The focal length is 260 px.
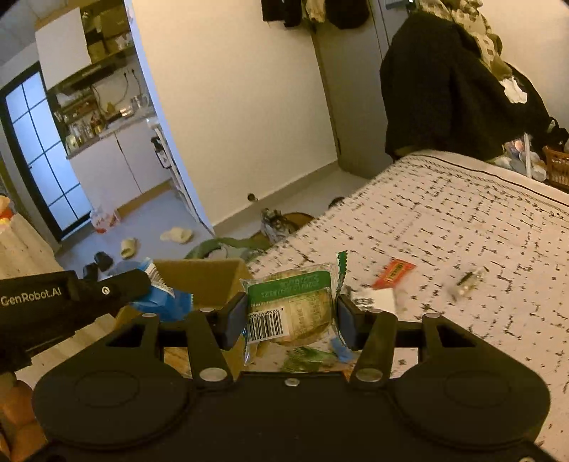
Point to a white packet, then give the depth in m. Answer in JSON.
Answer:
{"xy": [377, 300], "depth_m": 0.278}

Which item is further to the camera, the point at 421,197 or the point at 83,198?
the point at 83,198

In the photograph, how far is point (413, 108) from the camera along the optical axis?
1.767 feet

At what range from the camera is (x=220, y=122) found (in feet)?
3.76

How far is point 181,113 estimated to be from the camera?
1027 millimetres

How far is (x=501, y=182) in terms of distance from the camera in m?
0.40

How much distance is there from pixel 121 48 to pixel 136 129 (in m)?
0.85

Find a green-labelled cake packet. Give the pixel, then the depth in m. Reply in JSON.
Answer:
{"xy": [292, 306], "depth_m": 0.124}

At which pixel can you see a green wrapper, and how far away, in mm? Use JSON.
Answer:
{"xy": [306, 355], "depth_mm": 247}

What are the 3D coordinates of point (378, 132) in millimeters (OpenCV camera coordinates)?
(451, -530, 1264)

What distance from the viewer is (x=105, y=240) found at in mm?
1715

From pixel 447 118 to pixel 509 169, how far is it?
180mm

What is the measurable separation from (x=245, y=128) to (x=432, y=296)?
3.894ft

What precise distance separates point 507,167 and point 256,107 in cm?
113.0

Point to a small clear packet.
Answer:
(468,281)

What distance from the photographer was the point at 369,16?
0.86 m

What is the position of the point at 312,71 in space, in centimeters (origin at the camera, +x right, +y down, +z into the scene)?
(11.1, -91.2, 129.6)

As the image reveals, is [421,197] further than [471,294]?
Yes

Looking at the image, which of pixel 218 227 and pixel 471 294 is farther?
pixel 218 227

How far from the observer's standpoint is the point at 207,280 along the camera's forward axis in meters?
0.33

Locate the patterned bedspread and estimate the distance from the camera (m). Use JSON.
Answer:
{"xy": [462, 220], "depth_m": 0.362}

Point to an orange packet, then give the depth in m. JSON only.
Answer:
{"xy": [393, 273], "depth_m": 0.319}

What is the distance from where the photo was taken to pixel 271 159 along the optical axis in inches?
54.39
